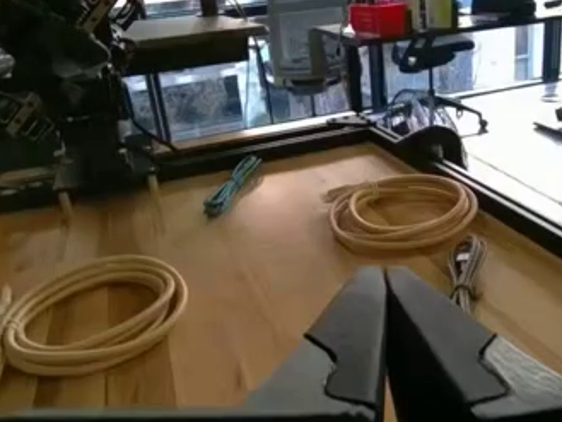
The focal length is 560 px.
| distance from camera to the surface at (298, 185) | 68.0 cm |
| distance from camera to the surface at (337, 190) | 61.1 cm |
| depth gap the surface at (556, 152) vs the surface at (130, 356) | 257.1 cm |
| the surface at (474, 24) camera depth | 235.1 cm |
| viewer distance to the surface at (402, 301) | 8.6 cm |
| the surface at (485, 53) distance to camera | 389.5 cm |
